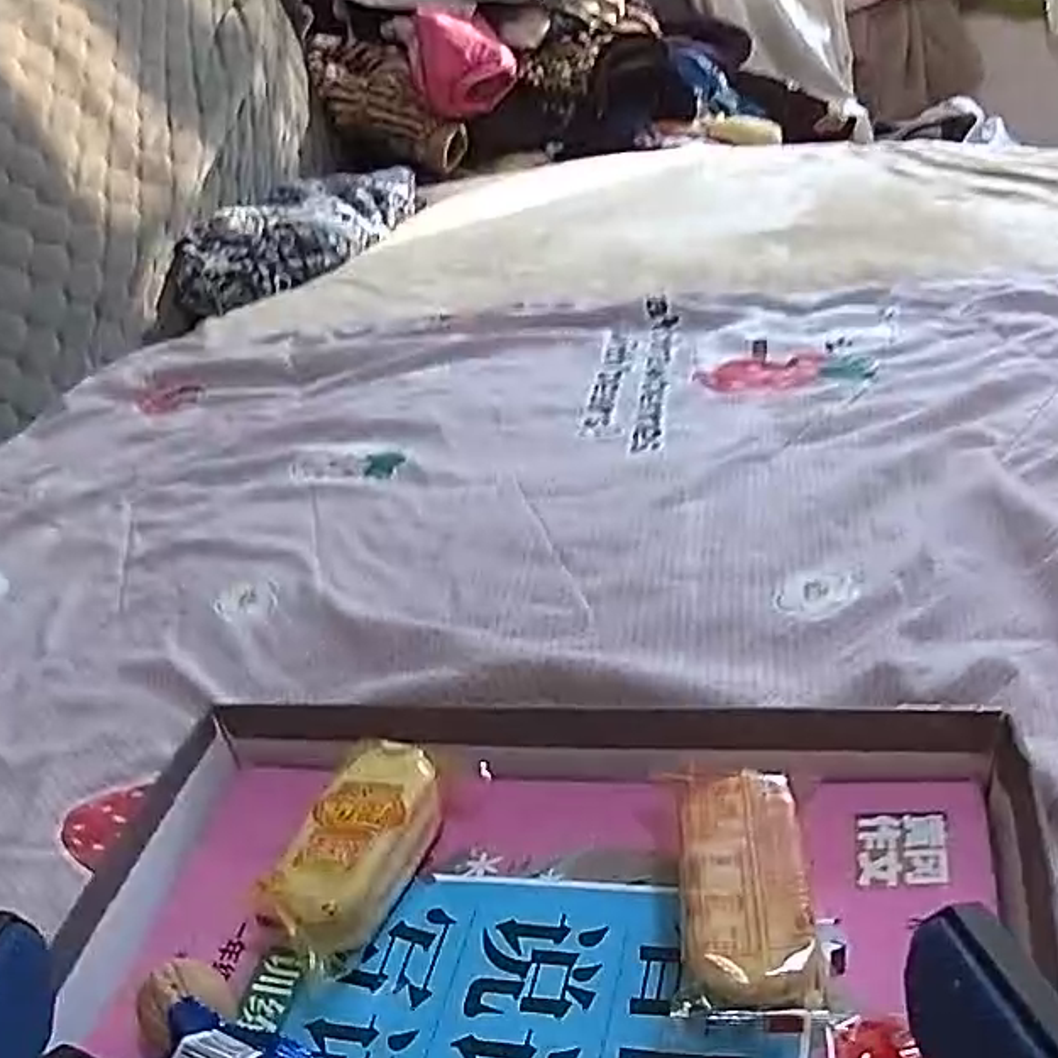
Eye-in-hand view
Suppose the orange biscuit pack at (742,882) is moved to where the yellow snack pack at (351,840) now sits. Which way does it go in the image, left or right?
Left
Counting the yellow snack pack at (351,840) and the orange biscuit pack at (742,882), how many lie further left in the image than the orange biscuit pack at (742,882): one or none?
One
